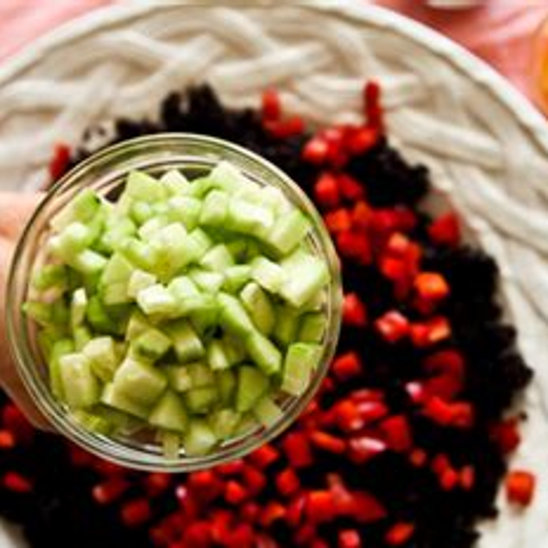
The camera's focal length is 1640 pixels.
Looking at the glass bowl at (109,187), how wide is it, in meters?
0.116 meters.
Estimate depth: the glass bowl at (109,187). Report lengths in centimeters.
58.4 centimeters.
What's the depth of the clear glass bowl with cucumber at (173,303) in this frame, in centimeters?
51.3 centimeters.
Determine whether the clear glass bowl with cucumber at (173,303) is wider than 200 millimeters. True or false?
False.
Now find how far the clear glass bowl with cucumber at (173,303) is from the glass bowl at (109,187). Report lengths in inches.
3.5 inches.
